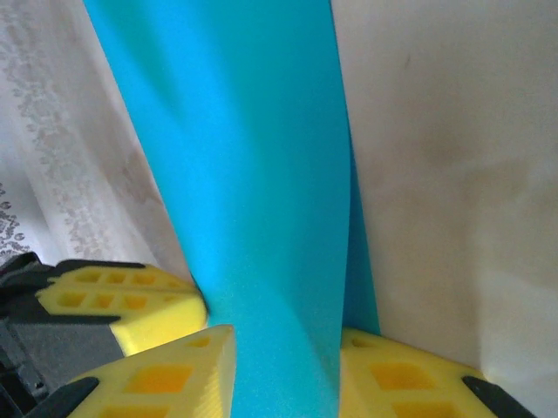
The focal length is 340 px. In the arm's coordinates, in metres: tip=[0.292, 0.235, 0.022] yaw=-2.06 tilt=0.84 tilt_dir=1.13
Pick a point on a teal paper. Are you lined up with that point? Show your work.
Teal paper: pixel (231, 87)
Where the gripper would land if lowered straight down: (309, 322)
Error right in the image ≈ -0.030 m
Error up in the image ≈ 0.062 m
Image right, in the arm's axes = (cos(yaw), sin(yaw)) = (cos(-2.06), sin(-2.06)) = (-0.470, -0.883)
Image up, in the arm's axes = (-sin(yaw), cos(yaw)) = (0.883, -0.470)
Move = error right * image right + error up * image up = -0.030 * (-0.470, -0.883) + 0.062 * (0.883, -0.470) = (0.069, -0.003) m
Goal = tip + move = (0.292, 0.235) + (0.069, -0.003) = (0.361, 0.232) m
Length of the move = sqrt(0.069^2 + (-0.003)^2) = 0.069 m
Lined up (within 0.02 m)? 0.069 >= 0.02, so no
